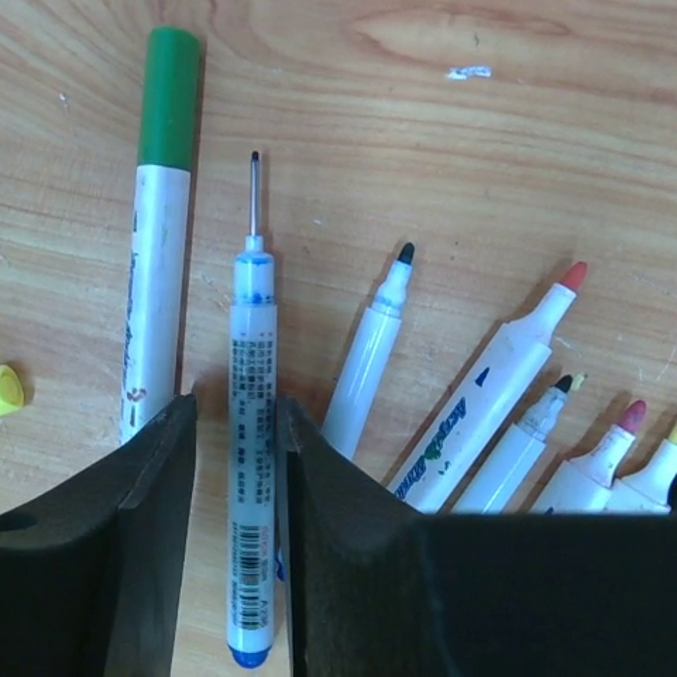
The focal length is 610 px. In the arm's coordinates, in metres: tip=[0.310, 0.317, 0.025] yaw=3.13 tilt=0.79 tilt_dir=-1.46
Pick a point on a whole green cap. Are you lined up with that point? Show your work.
Whole green cap: pixel (175, 50)
Where the gripper would land if lowered straight down: (235, 414)
Offset right in the image ≈ -0.012 m
Offset up in the image ≈ 0.084 m
Image right, in the arm's axes = (cos(yaw), sin(yaw)) = (cos(3.13), sin(3.13)) = (-1.000, 0.012)
Image up, in the arm's axes = (-sin(yaw), cos(yaw)) = (-0.012, -1.000)
Move = offset right × image right + offset up × image up = -0.012 × (-1.000, 0.012) + 0.084 × (-0.012, -1.000) = (0.011, -0.084) m
New position = tip + move = (0.310, 0.317) + (0.011, -0.084) = (0.321, 0.233) m
Distance to move = √(0.011² + (-0.084)²) = 0.085 m
Lined up (within 0.02 m)? 0.085 ≥ 0.02, so no
